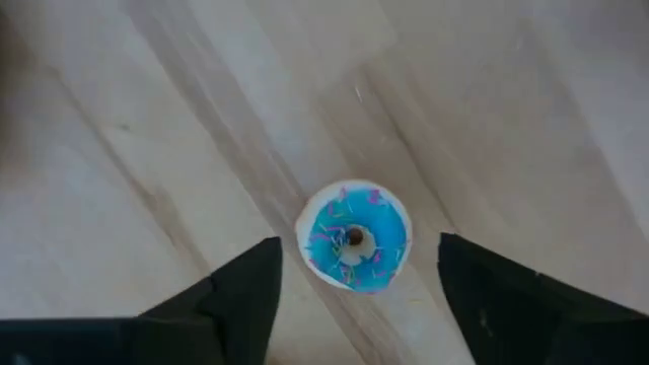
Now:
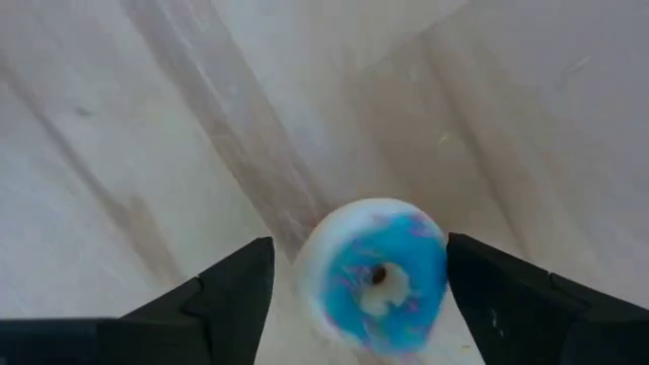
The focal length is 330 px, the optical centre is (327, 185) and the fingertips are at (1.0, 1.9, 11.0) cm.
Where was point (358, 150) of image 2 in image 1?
[323, 150]
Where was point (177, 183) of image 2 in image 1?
[192, 177]
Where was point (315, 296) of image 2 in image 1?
[305, 249]
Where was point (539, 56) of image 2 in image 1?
[451, 80]
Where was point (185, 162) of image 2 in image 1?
[197, 162]
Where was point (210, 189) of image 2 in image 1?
[216, 181]
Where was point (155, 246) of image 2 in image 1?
[176, 226]
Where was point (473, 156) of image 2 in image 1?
[408, 153]
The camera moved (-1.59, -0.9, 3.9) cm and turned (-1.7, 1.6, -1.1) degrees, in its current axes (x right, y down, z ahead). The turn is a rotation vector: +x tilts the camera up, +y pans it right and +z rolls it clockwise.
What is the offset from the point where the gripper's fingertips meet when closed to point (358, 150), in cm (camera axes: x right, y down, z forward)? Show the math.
Same point in image 1: (323, 150)
Lens distortion: small
With the camera's turn undone = (323, 150) rotated by (1.7, -1.6, 1.1) degrees = (315, 140)
Disparity in x = 315 - 358 = -43 px
Pixels from centre = 315 - 327 = -12 px
Depth = (focal length * move right - pixels from centre * move ahead) / disparity = (330 * (-1.59) - (-12) * 3.9) / (-43) = (-524.7 - (-46.8)) / (-43) = -477.9 / (-43) = 11.1 cm
Right of the camera = (x - centre x) * depth / focal length = (358 - 327) * 11.1 / 330 = 1.0 cm
Down from the camera = (y - centre y) * depth / focal length = (150 - 185) * 11.1 / 330 = -1.2 cm
Offset = (right, down, depth) - fingertips = (1.0, -1.2, 11.1) - (1.0, 1.9, 11.0) = (0.0, -3.1, 0.1) cm
Is that point where the fingertips would close? no
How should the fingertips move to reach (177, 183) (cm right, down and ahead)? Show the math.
Same point in image 1: (192, 177)
Lens distortion: small
With the camera's turn undone = (192, 177) rotated by (1.7, -1.6, 1.1) degrees = (181, 164)
Disparity in y = 164 - 183 = -19 px
Pixels from centre = 164 - 185 = -21 px
Depth = (focal length * move down - pixels from centre * move ahead) / disparity = (330 * (-0.9) - (-21) * 3.9) / (-19) = (-297 - (-81.9)) / (-19) = -215.1 / (-19) = 11.3 cm
Right of the camera = (x - centre x) * depth / focal length = (177 - 327) * 11.3 / 330 = -5.1 cm
Down from the camera = (y - centre y) * depth / focal length = (183 - 185) * 11.3 / 330 = -0.1 cm
Offset = (right, down, depth) - fingertips = (-5.1, -0.1, 11.3) - (1.0, 1.9, 11.0) = (-6.1, -2.0, 0.3) cm
Is that point where the fingertips would close? no
